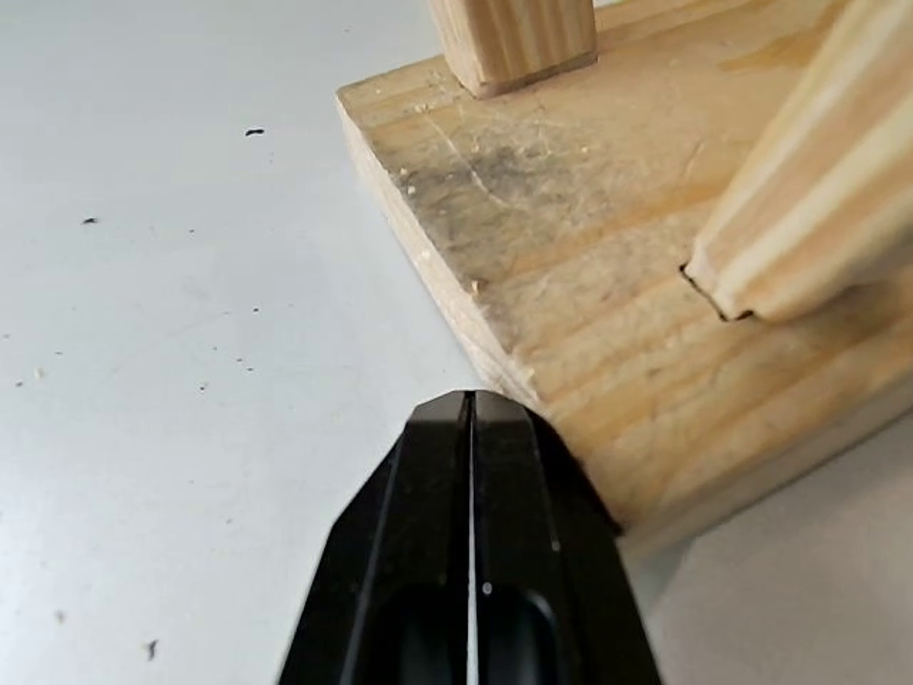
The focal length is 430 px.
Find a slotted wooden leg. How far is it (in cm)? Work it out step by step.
Pixel: (502, 43)
Opposite edges: (444, 48), (595, 48)
Size in pixels = 595 − 444 = 151 px
Real size ≈ 4.9 cm
Depth = focal length × real size / size in pixels = 430 × 4.9 / 151 = 14.0 cm
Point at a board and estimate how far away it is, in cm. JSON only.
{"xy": [547, 206], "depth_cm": 10.4}
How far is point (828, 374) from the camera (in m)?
0.079
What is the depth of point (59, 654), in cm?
8.7
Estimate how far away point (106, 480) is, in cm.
10.5
